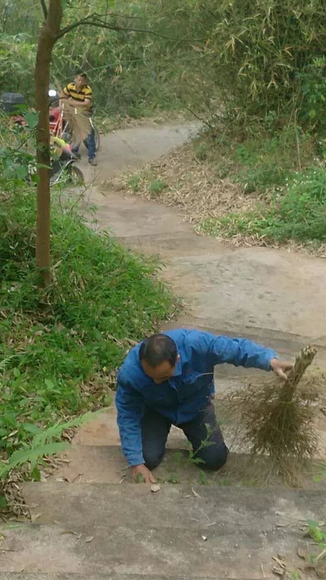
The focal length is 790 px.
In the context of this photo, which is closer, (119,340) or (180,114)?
(119,340)

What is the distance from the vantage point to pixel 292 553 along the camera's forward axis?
274 centimetres

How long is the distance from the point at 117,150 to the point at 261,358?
9418 mm

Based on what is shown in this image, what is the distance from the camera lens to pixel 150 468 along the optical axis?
12.4 feet

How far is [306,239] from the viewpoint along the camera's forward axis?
7529mm

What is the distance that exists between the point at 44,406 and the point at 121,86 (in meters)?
11.7

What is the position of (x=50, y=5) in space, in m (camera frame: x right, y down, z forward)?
(-0.62, -1.56, 4.22)

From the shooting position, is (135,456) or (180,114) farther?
(180,114)

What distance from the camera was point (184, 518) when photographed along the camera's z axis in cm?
295

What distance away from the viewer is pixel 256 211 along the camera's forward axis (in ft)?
27.2

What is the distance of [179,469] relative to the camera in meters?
3.76

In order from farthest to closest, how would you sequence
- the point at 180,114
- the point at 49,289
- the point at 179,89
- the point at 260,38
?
the point at 180,114
the point at 179,89
the point at 260,38
the point at 49,289

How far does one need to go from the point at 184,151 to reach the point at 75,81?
1844 mm

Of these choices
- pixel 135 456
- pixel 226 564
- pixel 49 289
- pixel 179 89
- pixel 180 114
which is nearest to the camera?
pixel 226 564

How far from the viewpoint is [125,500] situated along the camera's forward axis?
306cm

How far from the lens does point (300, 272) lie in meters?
6.79

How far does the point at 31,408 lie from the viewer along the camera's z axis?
3.86 m

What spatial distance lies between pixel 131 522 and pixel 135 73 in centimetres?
1238

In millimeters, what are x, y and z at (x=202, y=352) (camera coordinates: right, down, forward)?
(182, 285, 3619)

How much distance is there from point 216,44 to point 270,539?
7568 millimetres

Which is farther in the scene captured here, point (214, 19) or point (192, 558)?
point (214, 19)

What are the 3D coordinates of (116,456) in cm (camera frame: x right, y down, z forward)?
(-22, 79, 379)

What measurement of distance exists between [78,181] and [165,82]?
6637 millimetres
